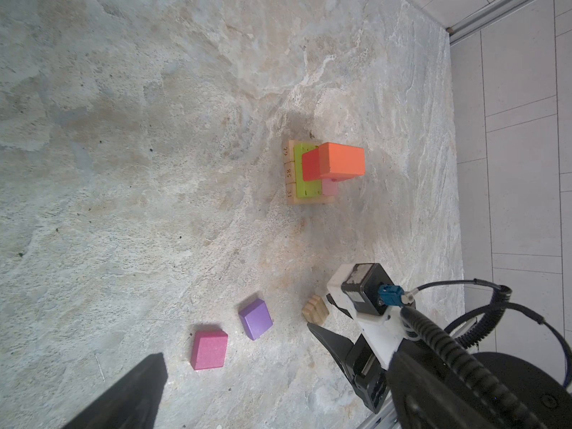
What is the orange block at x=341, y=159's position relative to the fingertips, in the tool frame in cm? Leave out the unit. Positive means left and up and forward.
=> [-7.5, 3.2, 21.0]
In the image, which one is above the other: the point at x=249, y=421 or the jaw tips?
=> the jaw tips
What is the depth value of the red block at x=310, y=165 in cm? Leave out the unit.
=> 28.5
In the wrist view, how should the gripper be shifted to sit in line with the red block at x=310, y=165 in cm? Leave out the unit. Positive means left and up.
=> [-4.2, 2.2]
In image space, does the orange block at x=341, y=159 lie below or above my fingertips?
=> above
